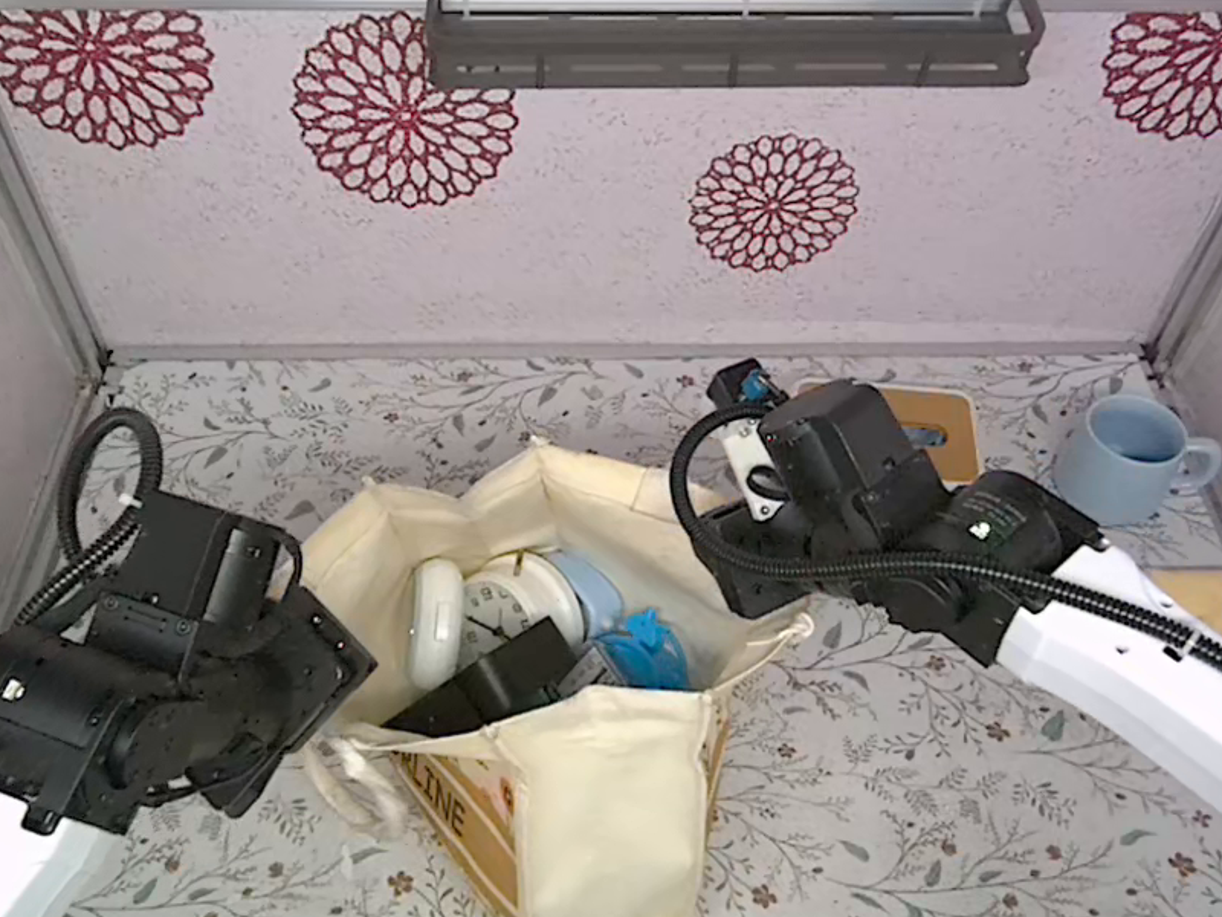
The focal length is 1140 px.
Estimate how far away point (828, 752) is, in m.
0.945
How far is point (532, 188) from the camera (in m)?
1.122
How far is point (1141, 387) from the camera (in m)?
1.213
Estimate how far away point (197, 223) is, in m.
1.142
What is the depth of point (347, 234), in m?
1.153
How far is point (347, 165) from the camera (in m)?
1.101
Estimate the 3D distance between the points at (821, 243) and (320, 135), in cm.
51.5
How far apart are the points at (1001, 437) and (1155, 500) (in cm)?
15.4
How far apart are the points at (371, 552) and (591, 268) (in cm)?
52.8
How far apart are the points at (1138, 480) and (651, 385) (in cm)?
48.1
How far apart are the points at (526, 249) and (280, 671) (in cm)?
65.6
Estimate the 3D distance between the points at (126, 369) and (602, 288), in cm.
52.7
